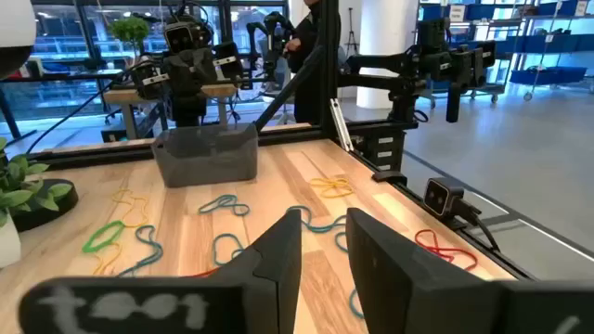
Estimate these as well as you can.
I'd like the distance from the camera to the spot at pixel [139, 122]. I need it in feet. -> 7.4
Say the depth of the spot at pixel [261, 179]. I need it in feet. -> 2.0
At what distance from the camera does the spot at pixel [327, 237] appear? I need it in feet. -> 1.4
